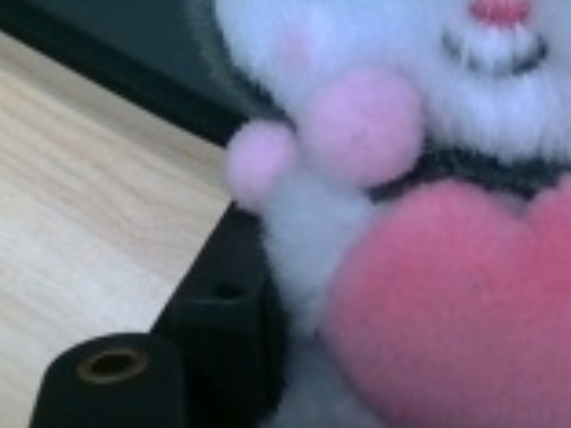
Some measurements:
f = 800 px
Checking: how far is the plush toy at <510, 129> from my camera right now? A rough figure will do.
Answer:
3 inches
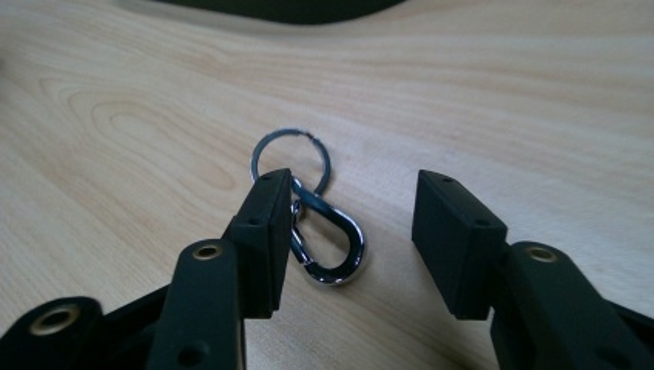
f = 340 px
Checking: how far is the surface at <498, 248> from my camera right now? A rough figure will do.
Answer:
3 inches
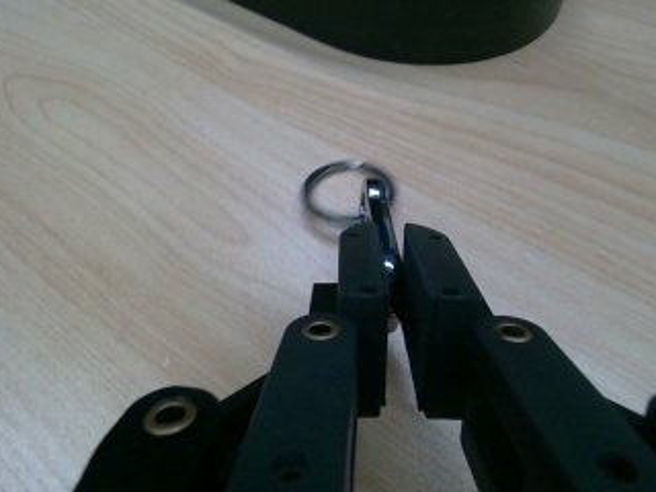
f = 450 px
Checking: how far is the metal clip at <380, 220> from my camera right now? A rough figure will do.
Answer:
4 inches
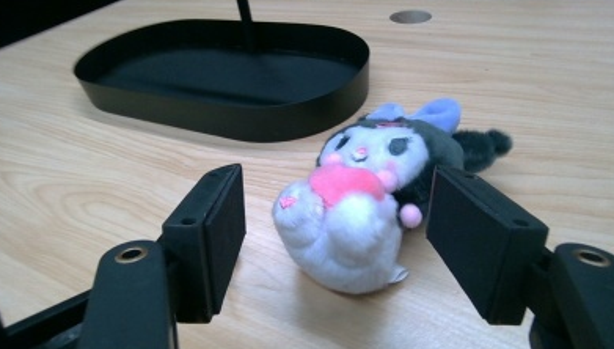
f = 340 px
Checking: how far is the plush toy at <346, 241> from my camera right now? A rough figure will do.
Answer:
5 inches
